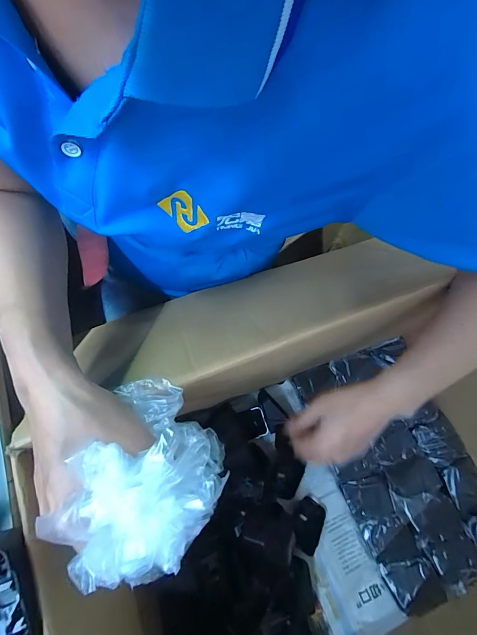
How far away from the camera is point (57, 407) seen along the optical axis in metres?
0.202

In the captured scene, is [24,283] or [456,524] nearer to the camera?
[24,283]

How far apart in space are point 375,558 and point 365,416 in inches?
10.40

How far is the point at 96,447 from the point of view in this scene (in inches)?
7.10

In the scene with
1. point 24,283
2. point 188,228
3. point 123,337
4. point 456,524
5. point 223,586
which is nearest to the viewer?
point 188,228

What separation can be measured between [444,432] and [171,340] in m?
0.469

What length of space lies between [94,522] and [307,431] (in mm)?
270

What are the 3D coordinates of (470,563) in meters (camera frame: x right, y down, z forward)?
(0.323, 0.342, 0.456)

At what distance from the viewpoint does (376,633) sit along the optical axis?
0.459m

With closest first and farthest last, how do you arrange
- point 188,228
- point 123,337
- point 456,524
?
point 188,228
point 123,337
point 456,524

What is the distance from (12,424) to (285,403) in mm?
395

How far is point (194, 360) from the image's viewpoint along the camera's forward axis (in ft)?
0.900

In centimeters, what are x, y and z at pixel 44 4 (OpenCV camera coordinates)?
(-8.1, -13.1, 13.7)

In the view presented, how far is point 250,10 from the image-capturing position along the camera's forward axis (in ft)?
0.350

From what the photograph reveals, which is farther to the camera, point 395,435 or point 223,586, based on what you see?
point 395,435

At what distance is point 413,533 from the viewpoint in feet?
1.542

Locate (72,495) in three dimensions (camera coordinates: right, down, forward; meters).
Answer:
(-0.094, 0.100, 0.185)

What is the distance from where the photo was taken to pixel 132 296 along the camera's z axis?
0.418 metres

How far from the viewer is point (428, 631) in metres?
0.443

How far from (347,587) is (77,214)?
598 mm

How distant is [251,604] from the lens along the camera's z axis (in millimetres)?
430

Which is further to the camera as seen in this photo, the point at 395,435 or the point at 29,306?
the point at 395,435
